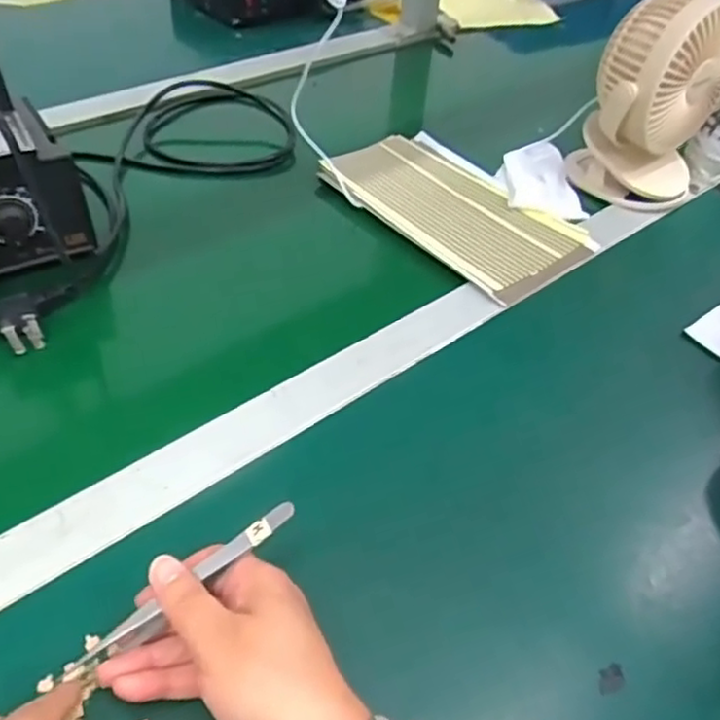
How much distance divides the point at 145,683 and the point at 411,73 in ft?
3.095

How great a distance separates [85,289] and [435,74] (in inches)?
38.02

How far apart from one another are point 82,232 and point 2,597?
0.299m

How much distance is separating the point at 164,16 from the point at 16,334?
0.748 m

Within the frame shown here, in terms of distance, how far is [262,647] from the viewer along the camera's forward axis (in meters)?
0.280

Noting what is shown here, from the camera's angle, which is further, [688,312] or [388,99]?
[388,99]

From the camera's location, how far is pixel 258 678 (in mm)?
273

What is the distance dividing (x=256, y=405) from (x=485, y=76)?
100.8 cm

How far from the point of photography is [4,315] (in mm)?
477

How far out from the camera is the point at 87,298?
0.562 metres

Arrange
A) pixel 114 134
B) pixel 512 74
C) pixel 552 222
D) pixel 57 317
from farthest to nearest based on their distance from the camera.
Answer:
pixel 512 74
pixel 114 134
pixel 552 222
pixel 57 317

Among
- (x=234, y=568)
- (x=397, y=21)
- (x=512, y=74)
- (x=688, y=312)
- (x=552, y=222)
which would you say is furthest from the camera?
(x=512, y=74)

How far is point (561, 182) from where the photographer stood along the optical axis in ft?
2.282

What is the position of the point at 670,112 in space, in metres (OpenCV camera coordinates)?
(0.282, -0.225, 0.623)

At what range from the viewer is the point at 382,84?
40.40 inches

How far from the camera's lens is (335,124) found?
0.928 metres

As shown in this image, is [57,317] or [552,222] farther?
[552,222]

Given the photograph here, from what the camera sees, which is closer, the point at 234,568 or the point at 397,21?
the point at 234,568

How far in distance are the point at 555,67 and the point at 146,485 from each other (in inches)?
40.70

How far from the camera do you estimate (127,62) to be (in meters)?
1.034

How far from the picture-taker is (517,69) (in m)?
1.205

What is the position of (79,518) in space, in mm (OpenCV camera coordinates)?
(-159, 89, 388)

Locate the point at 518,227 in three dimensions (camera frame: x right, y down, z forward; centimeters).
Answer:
(14.9, -12.5, 64.7)
